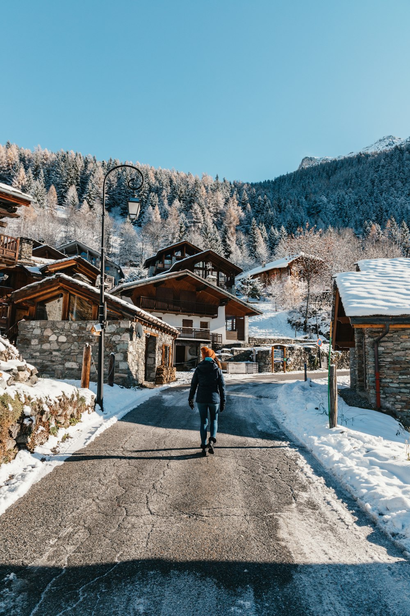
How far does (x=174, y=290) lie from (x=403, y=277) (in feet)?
71.0

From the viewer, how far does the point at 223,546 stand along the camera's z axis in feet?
10.0

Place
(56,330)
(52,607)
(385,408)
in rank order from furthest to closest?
(56,330) > (385,408) > (52,607)

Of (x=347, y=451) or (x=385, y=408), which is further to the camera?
(x=385, y=408)

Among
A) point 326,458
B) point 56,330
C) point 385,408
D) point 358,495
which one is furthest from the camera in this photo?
point 56,330

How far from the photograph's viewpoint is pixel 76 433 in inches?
265

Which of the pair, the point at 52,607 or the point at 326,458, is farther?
the point at 326,458

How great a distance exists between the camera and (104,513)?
3.67m

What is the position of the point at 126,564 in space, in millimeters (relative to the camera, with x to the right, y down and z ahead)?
(-649, 2112, 2787)

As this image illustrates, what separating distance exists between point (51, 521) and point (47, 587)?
3.56 feet

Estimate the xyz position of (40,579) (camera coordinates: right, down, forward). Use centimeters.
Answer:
(-126, 207, 258)

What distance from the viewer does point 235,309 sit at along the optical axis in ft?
117

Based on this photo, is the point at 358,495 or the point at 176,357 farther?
the point at 176,357

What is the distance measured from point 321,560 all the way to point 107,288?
25.4 meters

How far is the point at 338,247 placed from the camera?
50000 millimetres

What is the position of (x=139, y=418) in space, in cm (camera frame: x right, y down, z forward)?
(-165, 279, 851)

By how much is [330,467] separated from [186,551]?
3242 millimetres

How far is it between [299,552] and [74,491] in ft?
9.00

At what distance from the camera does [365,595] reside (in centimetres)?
247

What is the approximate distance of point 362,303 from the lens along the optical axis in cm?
1189

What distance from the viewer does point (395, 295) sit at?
40.7ft

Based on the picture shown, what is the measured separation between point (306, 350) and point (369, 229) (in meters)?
59.8

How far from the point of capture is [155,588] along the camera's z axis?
249 centimetres
